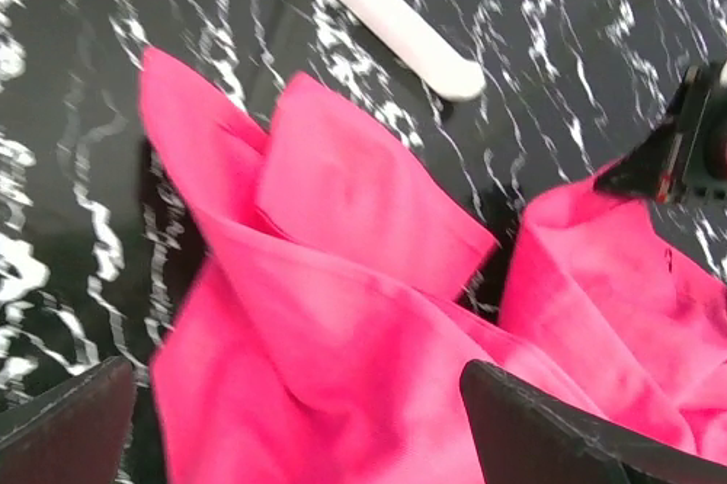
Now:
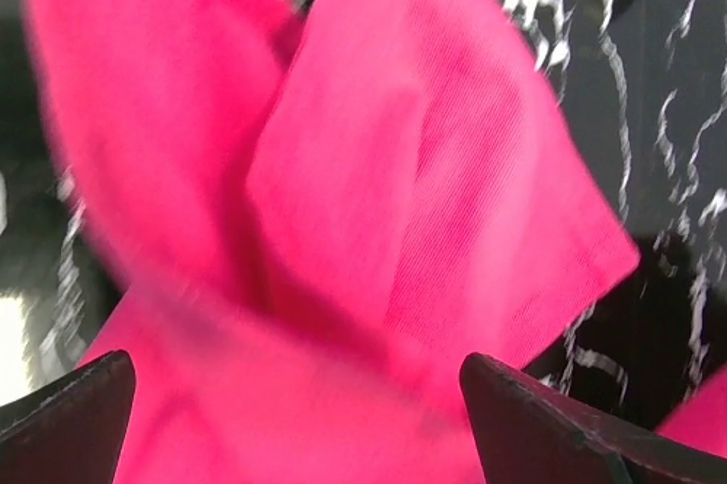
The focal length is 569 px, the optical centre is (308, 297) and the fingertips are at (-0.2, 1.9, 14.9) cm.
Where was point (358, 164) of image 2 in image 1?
[313, 200]
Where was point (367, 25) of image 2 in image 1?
[303, 133]
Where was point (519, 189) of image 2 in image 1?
[408, 205]
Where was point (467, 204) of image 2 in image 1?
[379, 217]
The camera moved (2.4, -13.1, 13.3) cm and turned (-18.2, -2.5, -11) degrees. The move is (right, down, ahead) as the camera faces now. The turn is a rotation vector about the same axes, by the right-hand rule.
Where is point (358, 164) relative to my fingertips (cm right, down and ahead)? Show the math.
Match in image 1: (313, 200)
Lens distortion: small
Without the rotation = (313, 200) rotated by (18.2, 2.5, 11) degrees = (379, 3)
Disparity in y = 3 - 164 = -161 px
Pixels from centre = 3 - 297 = -294 px
Depth = (focal length · move down - pixels from centre · move ahead) / disparity = (569 · (-13.1) - (-294) · 13.3) / (-161) = (-7453.9 - (-3910.2)) / (-161) = -3543.7 / (-161) = 22.0 cm
Right of the camera = (x - centre x) · depth / focal length = (358 - 308) · 22.0 / 569 = 1.9 cm
Down from the camera = (y - centre y) · depth / focal length = (164 - 297) · 22.0 / 569 = -5.1 cm
From the fingertips = (right, down, depth) - fingertips = (1.9, -5.1, 22.0) - (-0.2, 1.9, 14.9) = (2.1, -7.0, 7.1) cm
Would the fingertips close on that exact spot? no
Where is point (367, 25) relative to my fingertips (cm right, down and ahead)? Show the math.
Match in image 1: (303, 133)
Lens distortion: small
Without the rotation = (303, 133) rotated by (18.2, 2.5, 11) degrees = (385, -85)
Disparity in y = -85 - 25 = -110 px
Pixels from centre = -85 - 297 = -382 px
Depth = (focal length · move down - pixels from centre · move ahead) / disparity = (569 · (-13.1) - (-382) · 13.3) / (-110) = (-7453.9 - (-5080.6)) / (-110) = -2373.3 / (-110) = 21.6 cm
Right of the camera = (x - centre x) · depth / focal length = (367 - 308) · 21.6 / 569 = 2.2 cm
Down from the camera = (y - centre y) · depth / focal length = (25 - 297) · 21.6 / 569 = -10.3 cm
From the fingertips = (right, down, depth) - fingertips = (2.2, -10.3, 21.6) - (-0.2, 1.9, 14.9) = (2.4, -12.2, 6.7) cm
Would the fingertips close on that exact spot? no
